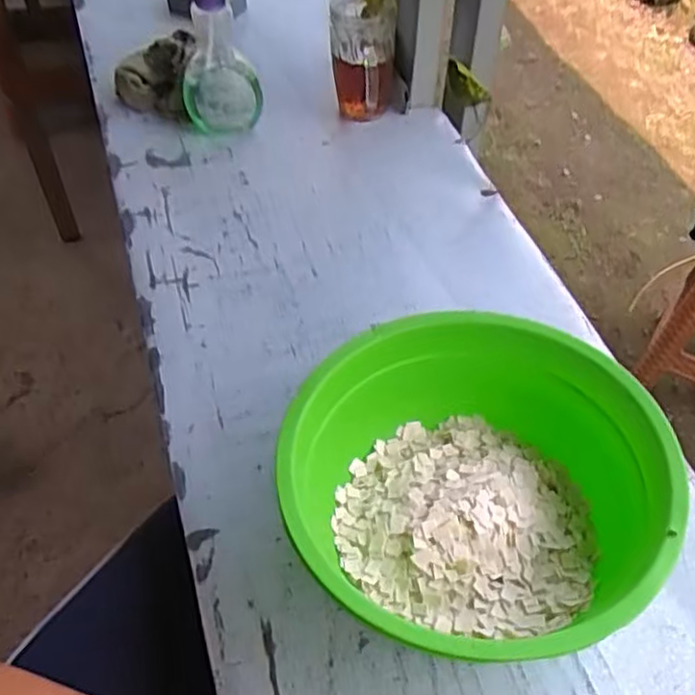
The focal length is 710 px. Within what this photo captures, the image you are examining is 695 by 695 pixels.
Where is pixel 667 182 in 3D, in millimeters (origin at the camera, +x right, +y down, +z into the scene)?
(1109, -561, 2465)

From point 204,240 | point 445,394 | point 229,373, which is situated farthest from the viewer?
point 204,240

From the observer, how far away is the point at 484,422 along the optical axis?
581mm

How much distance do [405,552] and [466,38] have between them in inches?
30.27

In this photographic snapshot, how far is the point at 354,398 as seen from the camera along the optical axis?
1.768 feet

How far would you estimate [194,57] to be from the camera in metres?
0.906

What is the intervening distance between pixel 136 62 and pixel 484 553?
0.787 metres

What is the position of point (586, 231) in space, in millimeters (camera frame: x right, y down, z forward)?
(825, -389, 2448)

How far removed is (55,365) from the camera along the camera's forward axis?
1726 mm

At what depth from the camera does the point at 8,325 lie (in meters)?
1.774

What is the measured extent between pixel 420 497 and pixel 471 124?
2.265 ft

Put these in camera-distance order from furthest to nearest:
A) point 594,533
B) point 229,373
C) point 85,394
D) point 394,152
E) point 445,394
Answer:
point 85,394
point 394,152
point 229,373
point 445,394
point 594,533

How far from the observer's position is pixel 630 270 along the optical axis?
2352 millimetres

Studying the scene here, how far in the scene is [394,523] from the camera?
1.644 ft

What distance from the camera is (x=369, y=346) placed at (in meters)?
0.534

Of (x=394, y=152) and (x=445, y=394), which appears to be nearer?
(x=445, y=394)

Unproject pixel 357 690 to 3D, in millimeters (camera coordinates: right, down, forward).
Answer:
(7, 232, 455)

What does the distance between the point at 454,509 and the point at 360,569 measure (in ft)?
0.261

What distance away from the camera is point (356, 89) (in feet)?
3.080

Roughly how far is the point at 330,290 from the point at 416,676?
15.37 inches

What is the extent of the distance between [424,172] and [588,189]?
1.955 metres

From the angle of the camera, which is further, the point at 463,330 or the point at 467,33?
the point at 467,33

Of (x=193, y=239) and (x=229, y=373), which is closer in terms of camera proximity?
(x=229, y=373)
